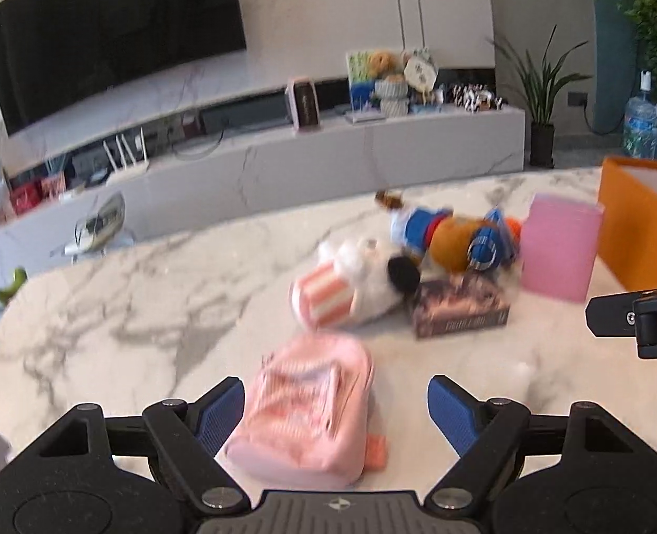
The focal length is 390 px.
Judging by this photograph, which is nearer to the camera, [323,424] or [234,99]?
[323,424]

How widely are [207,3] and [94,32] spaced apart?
503 mm

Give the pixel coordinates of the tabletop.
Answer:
(126, 297)

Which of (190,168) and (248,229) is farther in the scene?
(190,168)

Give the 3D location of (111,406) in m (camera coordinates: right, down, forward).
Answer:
(-0.210, 0.130, 0.318)

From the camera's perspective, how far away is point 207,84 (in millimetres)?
1550

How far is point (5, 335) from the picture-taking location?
45.0 centimetres

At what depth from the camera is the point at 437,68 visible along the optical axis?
5.458 ft

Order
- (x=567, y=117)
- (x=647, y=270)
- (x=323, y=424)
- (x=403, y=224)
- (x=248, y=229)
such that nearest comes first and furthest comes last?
1. (x=323, y=424)
2. (x=647, y=270)
3. (x=403, y=224)
4. (x=248, y=229)
5. (x=567, y=117)

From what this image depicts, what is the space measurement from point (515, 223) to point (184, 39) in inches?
59.60

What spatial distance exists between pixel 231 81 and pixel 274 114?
0.836 ft

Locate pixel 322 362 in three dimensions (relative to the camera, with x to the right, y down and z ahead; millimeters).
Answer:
(-4, 67, 269)

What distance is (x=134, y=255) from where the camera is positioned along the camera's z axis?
0.58 metres

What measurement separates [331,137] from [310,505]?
5.120 feet

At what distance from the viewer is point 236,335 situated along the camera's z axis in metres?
0.39

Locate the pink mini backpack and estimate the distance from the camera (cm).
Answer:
(305,407), 24.7 cm

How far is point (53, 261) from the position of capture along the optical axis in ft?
5.08

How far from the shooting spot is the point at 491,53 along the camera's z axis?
5.389ft

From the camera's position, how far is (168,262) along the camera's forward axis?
0.54 m
